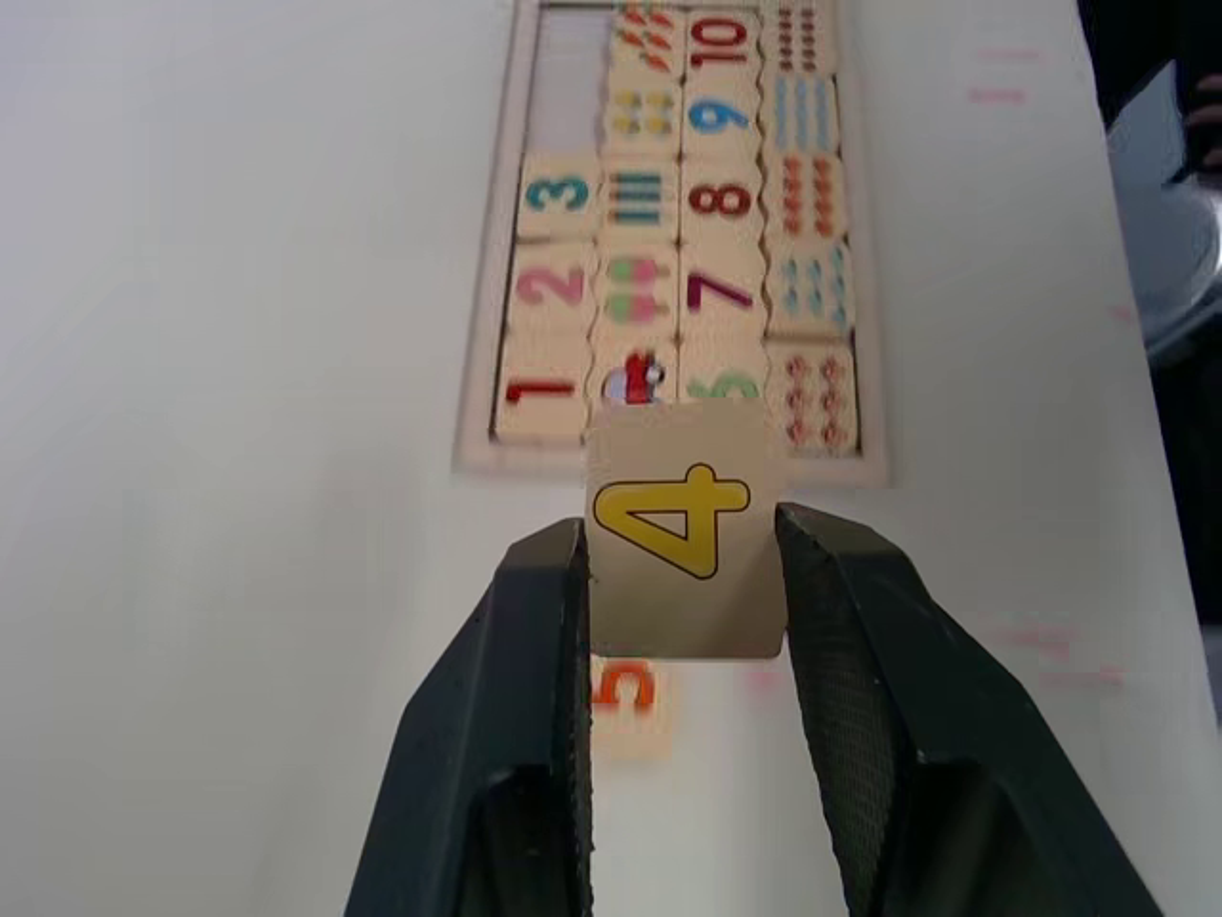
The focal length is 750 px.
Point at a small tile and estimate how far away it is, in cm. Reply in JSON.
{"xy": [554, 276], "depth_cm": 24.5}
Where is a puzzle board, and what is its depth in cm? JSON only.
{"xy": [676, 230], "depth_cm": 25.0}
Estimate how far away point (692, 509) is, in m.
0.099
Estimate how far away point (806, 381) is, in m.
0.231
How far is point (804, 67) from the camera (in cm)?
27.3
